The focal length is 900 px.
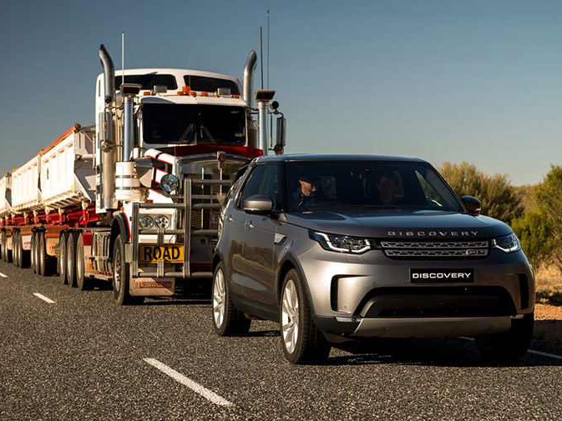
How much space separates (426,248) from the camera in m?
7.11

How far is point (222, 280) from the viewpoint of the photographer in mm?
9897

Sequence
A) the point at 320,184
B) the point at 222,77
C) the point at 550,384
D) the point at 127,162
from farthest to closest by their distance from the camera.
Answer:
the point at 222,77
the point at 127,162
the point at 320,184
the point at 550,384

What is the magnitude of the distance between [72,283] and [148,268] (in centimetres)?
547

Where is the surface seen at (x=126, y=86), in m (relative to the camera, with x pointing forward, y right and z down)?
(13.59, -2.32, -1.87)

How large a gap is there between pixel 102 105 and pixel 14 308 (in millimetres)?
4035

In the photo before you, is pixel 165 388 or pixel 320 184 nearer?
pixel 165 388

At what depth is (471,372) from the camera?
7.53 metres

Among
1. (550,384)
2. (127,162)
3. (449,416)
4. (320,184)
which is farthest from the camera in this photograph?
(127,162)

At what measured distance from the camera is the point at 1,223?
36.2 meters

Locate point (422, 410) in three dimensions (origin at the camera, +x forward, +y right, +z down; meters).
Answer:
(6.02, 0.95, 1.34)

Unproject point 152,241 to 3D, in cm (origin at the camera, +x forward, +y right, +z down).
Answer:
(1332, -190, 46)

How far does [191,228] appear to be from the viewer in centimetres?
1321

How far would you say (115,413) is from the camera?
6.12 meters

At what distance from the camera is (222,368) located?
308 inches

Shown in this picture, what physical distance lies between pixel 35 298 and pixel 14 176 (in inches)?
716

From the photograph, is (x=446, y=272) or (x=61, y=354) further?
(x=61, y=354)

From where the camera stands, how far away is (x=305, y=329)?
24.6 feet

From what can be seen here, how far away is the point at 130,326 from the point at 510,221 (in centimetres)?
2185

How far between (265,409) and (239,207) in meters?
3.79

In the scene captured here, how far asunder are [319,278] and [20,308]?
25.7 ft

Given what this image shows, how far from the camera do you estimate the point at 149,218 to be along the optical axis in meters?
13.4

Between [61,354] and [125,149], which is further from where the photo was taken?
[125,149]
